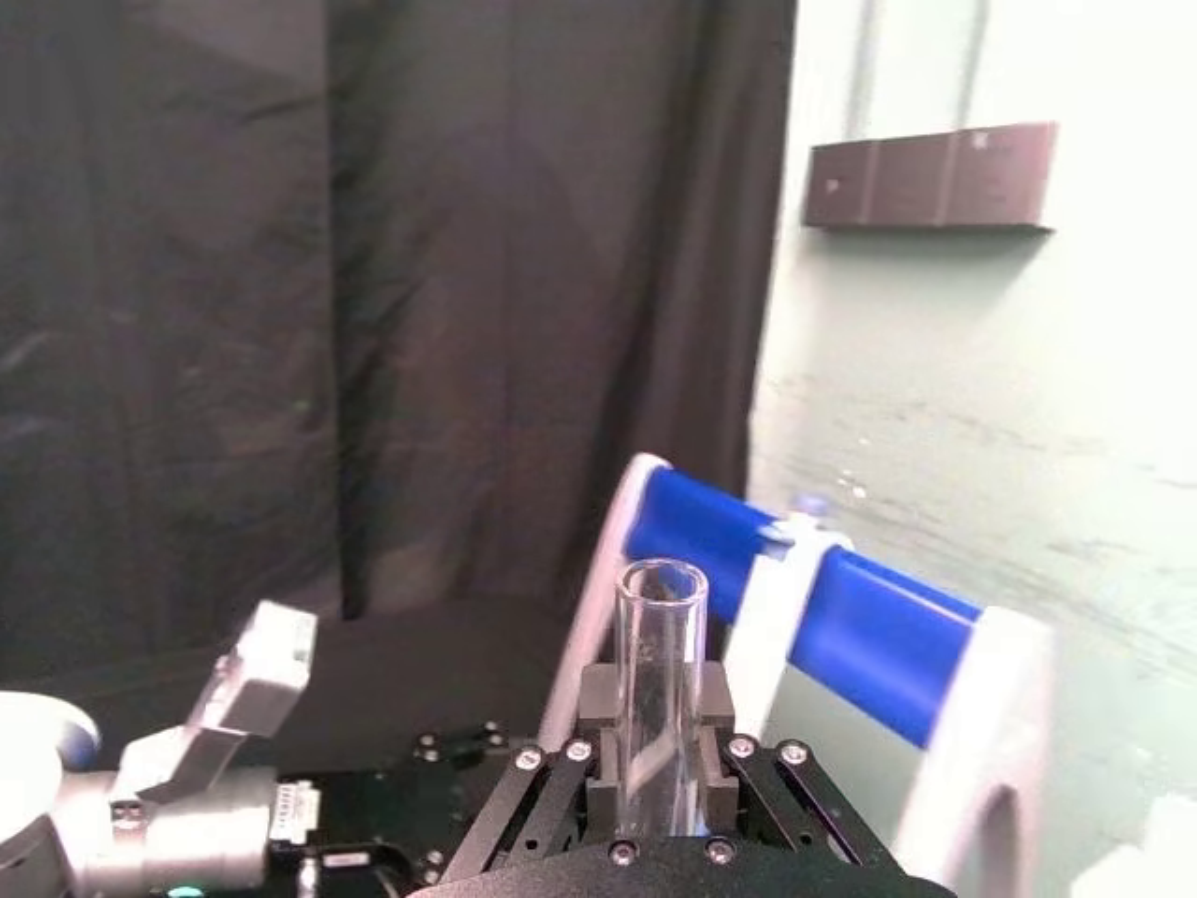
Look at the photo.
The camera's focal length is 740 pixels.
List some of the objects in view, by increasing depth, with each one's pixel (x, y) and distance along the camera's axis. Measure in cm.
brown wall-mounted box: [997, 178], 64.1 cm
black curtain: [371, 309], 72.5 cm

